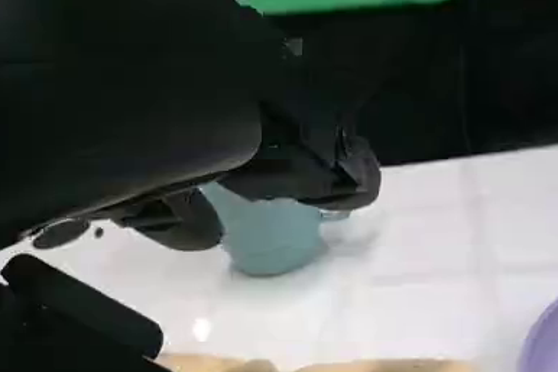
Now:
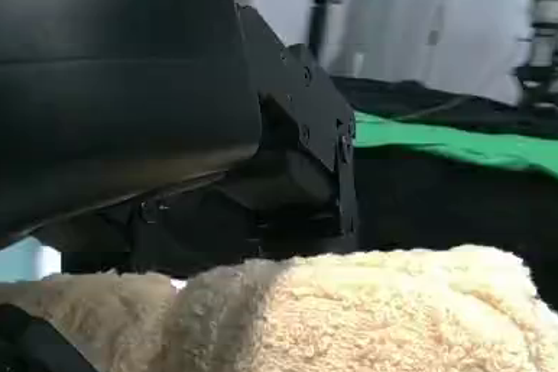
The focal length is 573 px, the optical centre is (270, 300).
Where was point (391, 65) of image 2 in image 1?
out of view
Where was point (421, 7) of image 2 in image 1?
out of view
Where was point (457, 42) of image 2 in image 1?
out of view
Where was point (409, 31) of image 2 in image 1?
out of view
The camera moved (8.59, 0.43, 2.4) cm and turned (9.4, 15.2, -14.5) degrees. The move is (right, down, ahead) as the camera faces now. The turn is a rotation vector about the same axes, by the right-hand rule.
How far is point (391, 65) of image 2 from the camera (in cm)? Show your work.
Match in image 1: out of view, so can't triangulate
Depth: about 168.7 cm
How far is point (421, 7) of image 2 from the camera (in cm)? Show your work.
Match in image 1: out of view, so can't triangulate
Depth: about 160.6 cm
